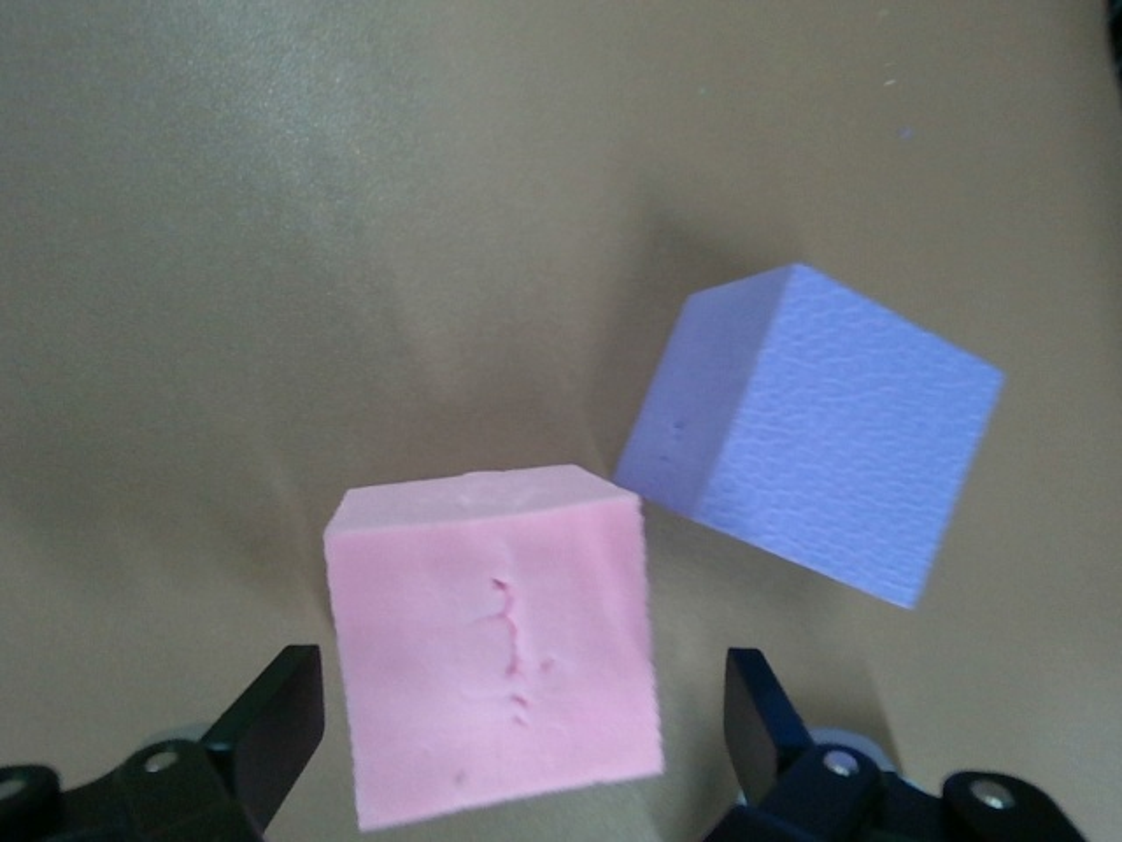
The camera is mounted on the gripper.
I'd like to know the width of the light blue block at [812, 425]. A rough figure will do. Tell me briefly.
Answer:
Probably around 8 cm.
